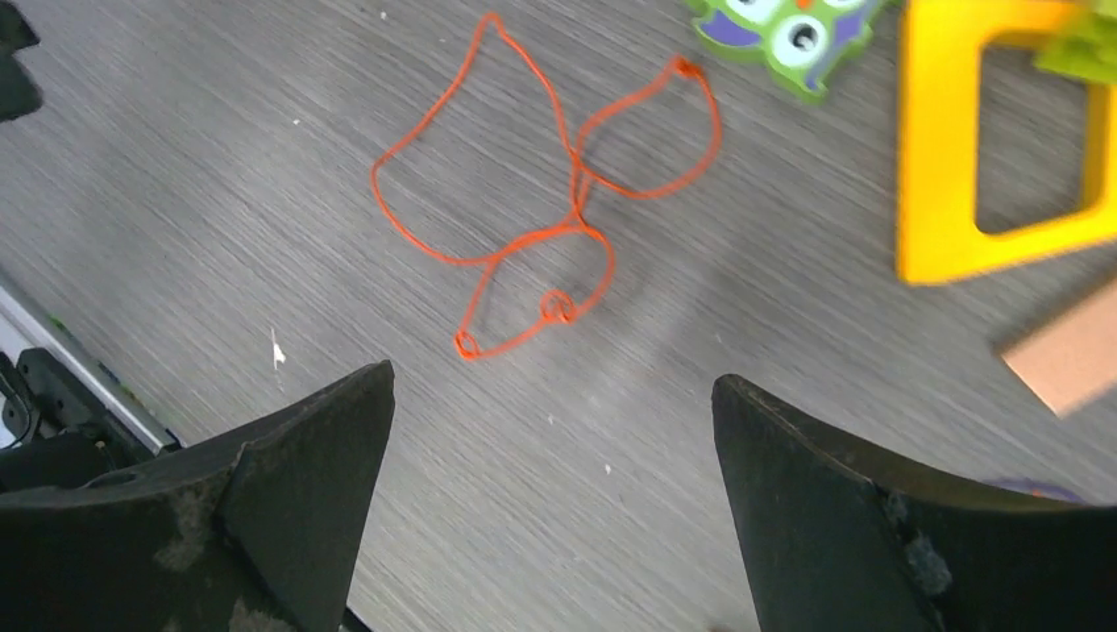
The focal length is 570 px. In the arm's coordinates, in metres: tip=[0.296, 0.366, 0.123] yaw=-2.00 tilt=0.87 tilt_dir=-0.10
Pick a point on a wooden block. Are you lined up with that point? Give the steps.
Wooden block: at (1064, 358)
Going straight down, the gripper lands at: (641, 341)
Gap right in the image ≈ 0.145 m
Gap up in the image ≈ 0.003 m
Image right, in the arm's axes = (cos(yaw), sin(yaw)) = (cos(-2.00), sin(-2.00)) = (-0.416, -0.909)
Image up, in the arm's axes = (-sin(yaw), cos(yaw)) = (0.909, -0.416)
Move = gap right × image right + gap up × image up = 0.145 × (-0.416, -0.909) + 0.003 × (0.909, -0.416) = (-0.058, -0.133) m
New position = tip + move = (0.296, 0.366) + (-0.058, -0.133) = (0.238, 0.233) m
Length of the move = √((-0.058)² + (-0.133)²) = 0.145 m
Lined up (within 0.02 m)? 0.145 ≥ 0.02, so no
